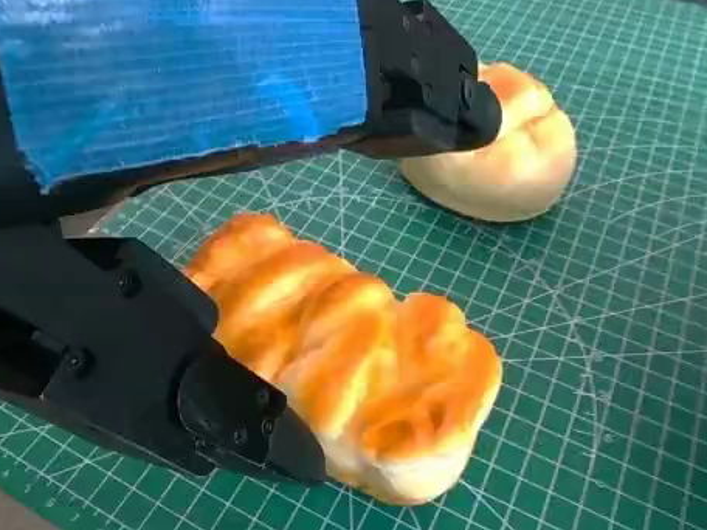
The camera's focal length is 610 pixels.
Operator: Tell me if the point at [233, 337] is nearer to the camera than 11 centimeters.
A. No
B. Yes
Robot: A
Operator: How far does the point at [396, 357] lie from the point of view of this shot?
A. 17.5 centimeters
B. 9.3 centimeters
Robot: A
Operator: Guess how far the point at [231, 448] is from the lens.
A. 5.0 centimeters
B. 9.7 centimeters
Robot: B
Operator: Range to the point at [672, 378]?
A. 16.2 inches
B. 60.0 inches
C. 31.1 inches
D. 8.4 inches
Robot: D
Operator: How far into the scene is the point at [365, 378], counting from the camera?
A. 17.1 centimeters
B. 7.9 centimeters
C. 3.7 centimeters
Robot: A
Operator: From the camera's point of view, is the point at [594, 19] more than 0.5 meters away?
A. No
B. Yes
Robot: A
